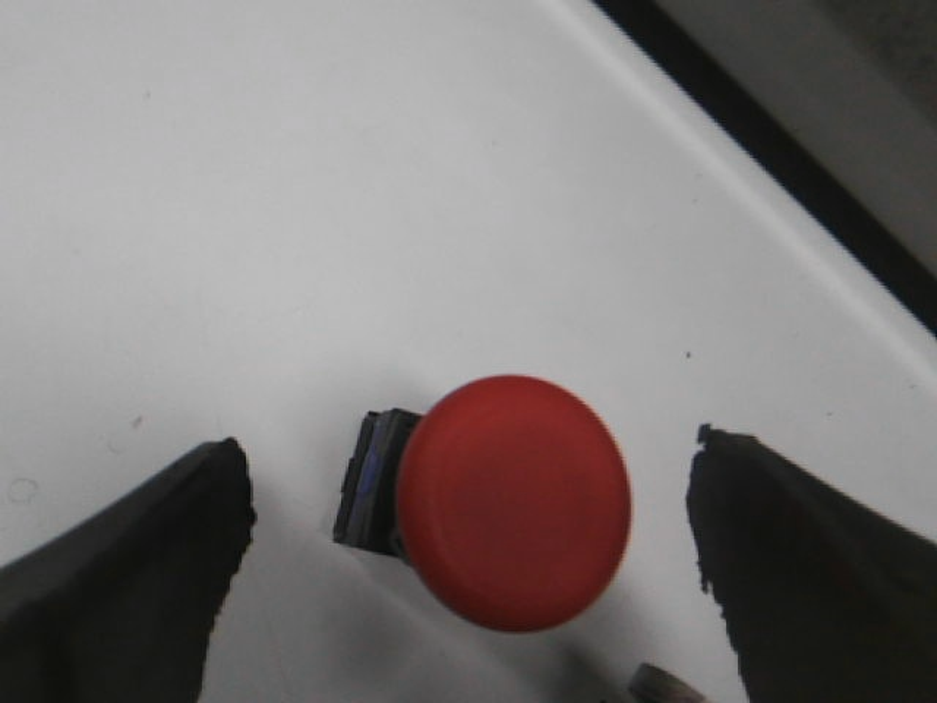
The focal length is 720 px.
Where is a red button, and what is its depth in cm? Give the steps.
Pixel: (516, 497)
Endpoints: (513, 377), (513, 630)
Size in pixels = 630 - 377 = 253 px
True size ≈ 3.7 cm
Depth = focal length · true size / size in pixels = 720 · 3.7 / 253 = 10.5 cm
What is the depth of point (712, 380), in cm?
21.4
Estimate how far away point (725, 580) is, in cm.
10.7
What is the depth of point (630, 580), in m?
0.19
